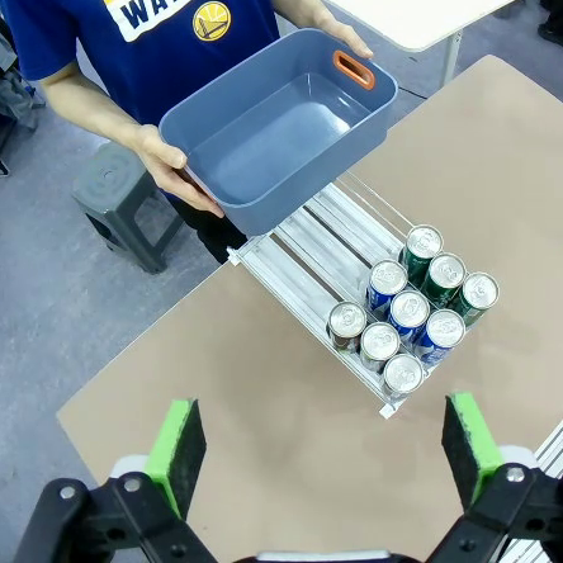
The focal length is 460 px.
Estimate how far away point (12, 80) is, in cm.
184.1
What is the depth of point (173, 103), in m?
0.684
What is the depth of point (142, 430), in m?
0.682
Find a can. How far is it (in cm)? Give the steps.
Location: (410, 310)
Opposite edges: (394, 327), (421, 297)
Size in pixels = √((421 - 394)² + (327 - 297)²) = 40 px
Actual size ≈ 5.4 cm
Depth = focal length × actual size / size in pixels = 460 × 5.4 / 40 = 62.1 cm
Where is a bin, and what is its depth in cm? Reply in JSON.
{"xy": [279, 132], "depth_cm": 64.2}
